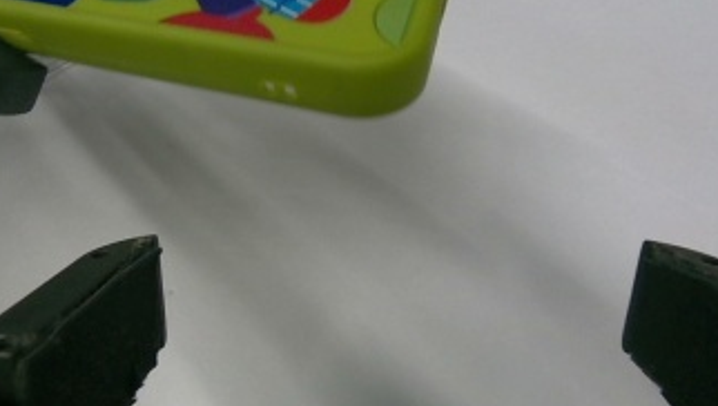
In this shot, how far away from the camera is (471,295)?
0.162 meters

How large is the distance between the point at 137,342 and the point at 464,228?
0.415 ft

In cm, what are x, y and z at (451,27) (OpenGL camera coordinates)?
(4.6, 8.8, -24.6)

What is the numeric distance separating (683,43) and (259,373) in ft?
0.750

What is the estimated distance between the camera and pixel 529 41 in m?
0.234

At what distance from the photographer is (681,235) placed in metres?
0.167

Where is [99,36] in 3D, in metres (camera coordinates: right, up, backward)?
(-0.060, 0.038, -0.110)

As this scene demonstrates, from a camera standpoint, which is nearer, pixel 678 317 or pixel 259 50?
pixel 678 317

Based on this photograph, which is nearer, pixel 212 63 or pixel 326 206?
pixel 212 63

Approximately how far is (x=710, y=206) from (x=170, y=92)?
0.234 metres

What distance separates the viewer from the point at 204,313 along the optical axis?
168 millimetres

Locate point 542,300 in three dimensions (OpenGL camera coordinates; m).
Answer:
(0.060, -0.032, -0.159)

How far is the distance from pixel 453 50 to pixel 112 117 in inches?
6.63

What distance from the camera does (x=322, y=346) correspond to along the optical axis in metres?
0.158

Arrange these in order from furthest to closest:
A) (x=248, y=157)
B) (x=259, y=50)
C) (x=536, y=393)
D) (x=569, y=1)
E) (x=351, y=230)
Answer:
(x=569, y=1)
(x=248, y=157)
(x=351, y=230)
(x=536, y=393)
(x=259, y=50)

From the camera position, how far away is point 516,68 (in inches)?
8.81

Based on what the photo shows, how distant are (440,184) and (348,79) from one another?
0.324 feet

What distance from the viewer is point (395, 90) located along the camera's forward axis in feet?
0.334

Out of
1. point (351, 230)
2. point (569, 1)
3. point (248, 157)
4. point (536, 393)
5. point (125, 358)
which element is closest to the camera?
point (125, 358)

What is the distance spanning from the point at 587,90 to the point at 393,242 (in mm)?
111

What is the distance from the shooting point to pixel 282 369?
6.08 inches

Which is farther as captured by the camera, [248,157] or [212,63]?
[248,157]

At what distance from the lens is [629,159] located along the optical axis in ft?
0.617
